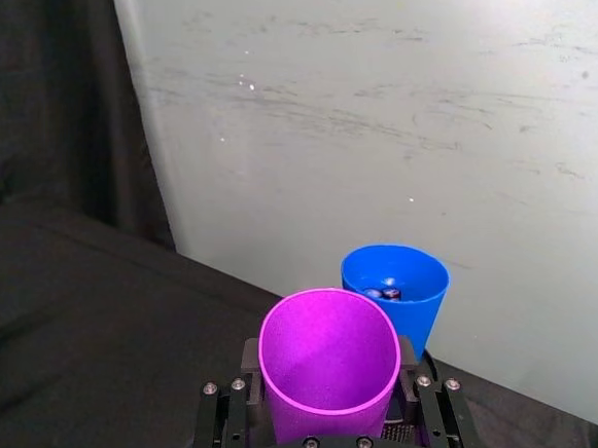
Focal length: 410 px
Q1. Which of these two is further from the camera: point (290,282), point (130,347)?
A1. The more distant is point (290,282).

Q2. Tell me: point (269,255) or point (98,433), which is nearer the camera?
A2. point (98,433)

Q3. Less than 0.99 metres from the camera: is that where point (521,47) is?
A3. Yes

Q4. What is the direct line distance between point (290,282) and point (325,161)?
A4. I'd say 0.30 metres.

